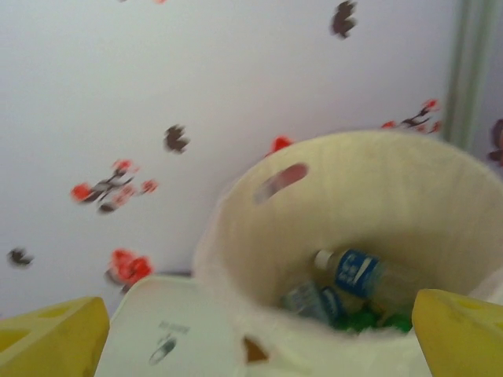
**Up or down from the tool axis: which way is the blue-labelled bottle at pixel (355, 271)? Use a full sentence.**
In the gripper's own frame, pointing straight at the blue-labelled bottle at pixel (355, 271) requires the gripper to move down.

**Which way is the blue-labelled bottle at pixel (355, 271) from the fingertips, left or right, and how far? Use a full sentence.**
The lateral shift required before the jaws line up with the blue-labelled bottle at pixel (355, 271) is 140 mm to the right.

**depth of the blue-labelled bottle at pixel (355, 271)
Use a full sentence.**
The blue-labelled bottle at pixel (355, 271) appears at a camera distance of 426 mm.

